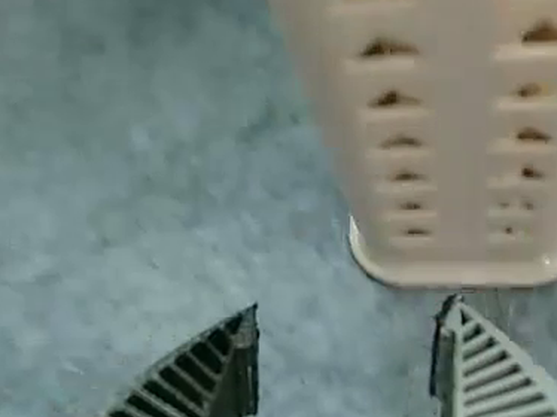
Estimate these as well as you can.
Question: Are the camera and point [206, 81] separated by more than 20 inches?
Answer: No

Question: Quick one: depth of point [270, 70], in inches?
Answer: 10.1 inches from the camera.

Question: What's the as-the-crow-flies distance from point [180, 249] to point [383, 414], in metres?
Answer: Approximately 0.087 metres.

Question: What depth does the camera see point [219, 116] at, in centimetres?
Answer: It's about 25.2 centimetres away.

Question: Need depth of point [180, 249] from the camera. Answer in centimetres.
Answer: Approximately 22.9 centimetres.

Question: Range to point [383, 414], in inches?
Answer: Point [383, 414] sits about 7.4 inches away.

